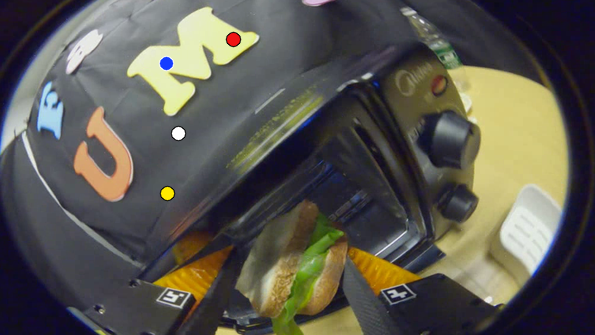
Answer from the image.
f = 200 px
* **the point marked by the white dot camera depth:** 442 mm
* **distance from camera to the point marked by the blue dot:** 358 mm
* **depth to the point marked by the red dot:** 382 mm
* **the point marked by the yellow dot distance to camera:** 509 mm
